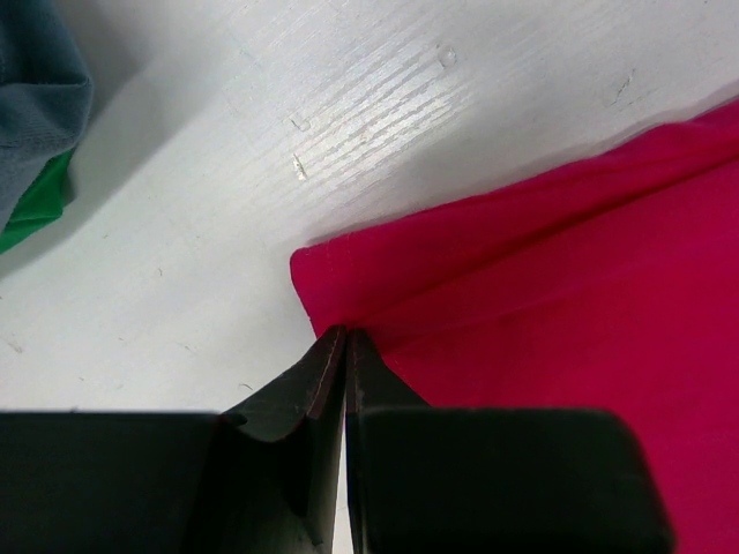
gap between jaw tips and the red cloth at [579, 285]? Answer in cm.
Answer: 7.3
